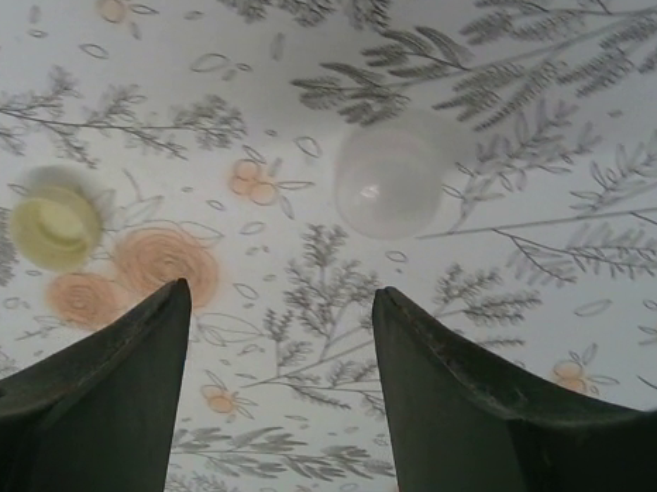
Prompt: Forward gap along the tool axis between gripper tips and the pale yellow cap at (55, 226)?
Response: 4.8 centimetres

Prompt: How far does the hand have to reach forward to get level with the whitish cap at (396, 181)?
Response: 4.1 centimetres

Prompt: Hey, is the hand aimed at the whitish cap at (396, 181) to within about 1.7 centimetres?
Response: no

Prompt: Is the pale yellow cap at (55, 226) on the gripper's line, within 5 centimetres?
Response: no

